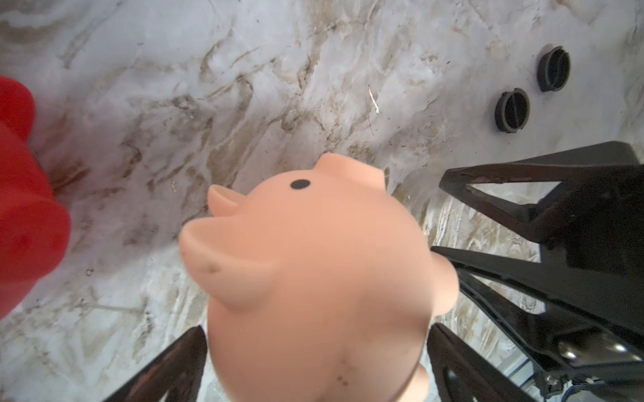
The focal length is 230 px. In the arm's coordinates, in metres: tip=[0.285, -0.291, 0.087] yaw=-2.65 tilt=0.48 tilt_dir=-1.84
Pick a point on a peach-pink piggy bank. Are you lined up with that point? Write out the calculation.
Peach-pink piggy bank: at (327, 346)
Where the gripper would land: (318, 336)
Error right in the picture ≈ -0.005 m (measured parallel to the ground, though from here the point appears right of the landing spot)
Error up in the picture ≈ 0.014 m (measured parallel to the ground, though from here the point appears below the landing spot)
Picture right, in the arm's axes = (cos(yaw), sin(yaw)) = (cos(-2.65), sin(-2.65)) = (-0.882, -0.472)
Picture up, in the arm's axes = (-sin(yaw), cos(yaw)) = (0.472, -0.882)
Move = error right × picture right + error up × picture up = -0.005 × (-0.882, -0.472) + 0.014 × (0.472, -0.882) = (0.011, -0.010) m
Target = tip + move = (0.285, -0.291) + (0.011, -0.010) = (0.296, -0.301) m
Distance to move = √(0.011² + (-0.010)²) = 0.015 m
Lined up (within 0.02 m)? 0.015 < 0.02, so yes
